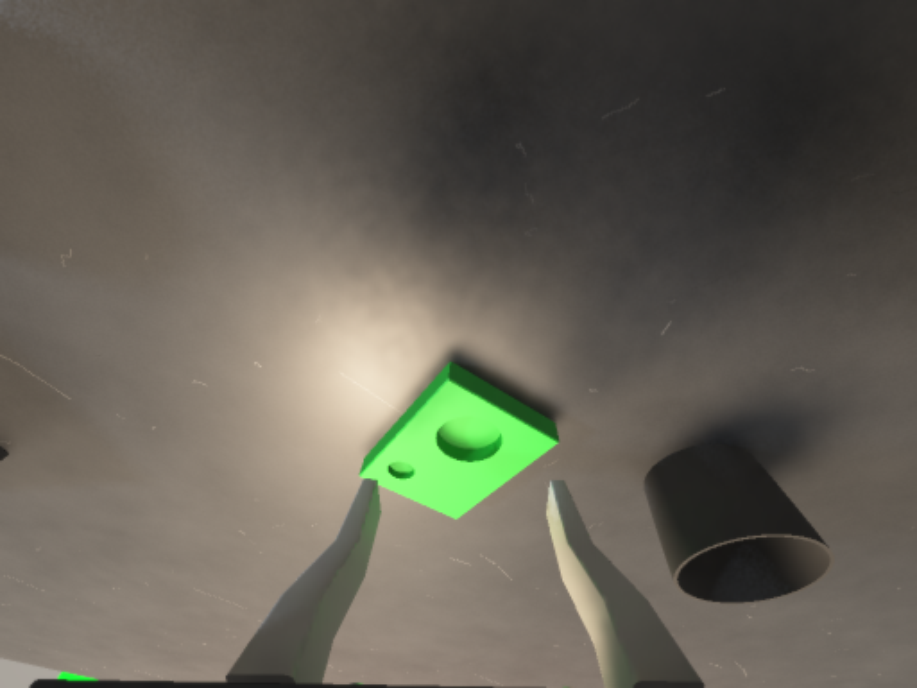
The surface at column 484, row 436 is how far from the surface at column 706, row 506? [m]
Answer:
0.08 m
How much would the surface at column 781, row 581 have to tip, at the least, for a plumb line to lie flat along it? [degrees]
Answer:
2°
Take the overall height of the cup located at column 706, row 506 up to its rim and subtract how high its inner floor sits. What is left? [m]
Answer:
0.03 m
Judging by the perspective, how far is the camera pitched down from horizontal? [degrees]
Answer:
55°
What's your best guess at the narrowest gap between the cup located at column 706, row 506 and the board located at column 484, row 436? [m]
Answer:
0.05 m
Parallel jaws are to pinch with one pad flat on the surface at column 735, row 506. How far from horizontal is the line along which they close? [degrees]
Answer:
3°
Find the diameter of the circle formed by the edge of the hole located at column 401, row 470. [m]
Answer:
0.01 m
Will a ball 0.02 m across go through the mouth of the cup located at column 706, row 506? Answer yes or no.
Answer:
yes
